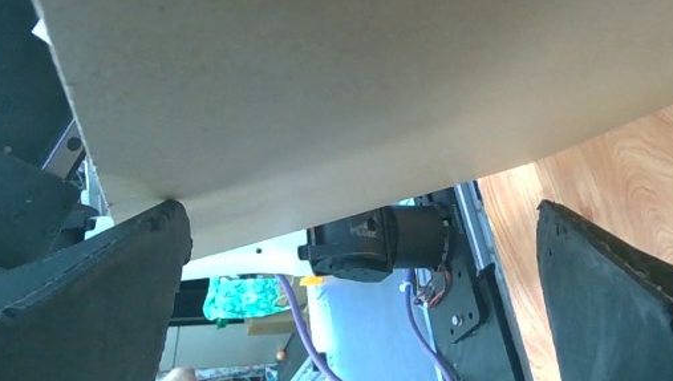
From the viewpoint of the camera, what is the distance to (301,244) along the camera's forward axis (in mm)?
506

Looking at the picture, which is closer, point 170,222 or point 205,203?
point 170,222

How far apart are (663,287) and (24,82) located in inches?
8.95

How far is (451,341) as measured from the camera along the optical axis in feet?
1.84

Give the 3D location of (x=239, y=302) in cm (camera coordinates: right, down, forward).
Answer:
(-62.6, 72.3, 386.7)

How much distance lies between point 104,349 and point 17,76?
15.3 cm

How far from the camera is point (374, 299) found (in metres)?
0.77

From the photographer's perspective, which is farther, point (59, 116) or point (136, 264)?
point (59, 116)

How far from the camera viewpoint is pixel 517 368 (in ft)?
1.56

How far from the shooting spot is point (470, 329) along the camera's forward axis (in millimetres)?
524

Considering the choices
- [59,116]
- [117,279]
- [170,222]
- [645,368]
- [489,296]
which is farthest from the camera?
[489,296]

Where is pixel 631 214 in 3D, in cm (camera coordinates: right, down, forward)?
(18.7, 1.5, 35.0)

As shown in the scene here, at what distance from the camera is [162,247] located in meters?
0.14

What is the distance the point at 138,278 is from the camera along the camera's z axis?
0.12 m

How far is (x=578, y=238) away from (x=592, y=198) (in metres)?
0.30

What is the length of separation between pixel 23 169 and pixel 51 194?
0.048 ft

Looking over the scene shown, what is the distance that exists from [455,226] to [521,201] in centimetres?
10.3

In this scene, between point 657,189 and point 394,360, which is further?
point 394,360

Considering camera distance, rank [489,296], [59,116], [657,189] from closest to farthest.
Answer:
[59,116] < [657,189] < [489,296]

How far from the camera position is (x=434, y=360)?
1.920ft

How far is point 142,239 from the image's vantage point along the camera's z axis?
0.414ft

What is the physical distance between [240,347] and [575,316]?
4.87m

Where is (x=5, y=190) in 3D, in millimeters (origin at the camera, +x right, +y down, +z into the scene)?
(-121, -1, 219)
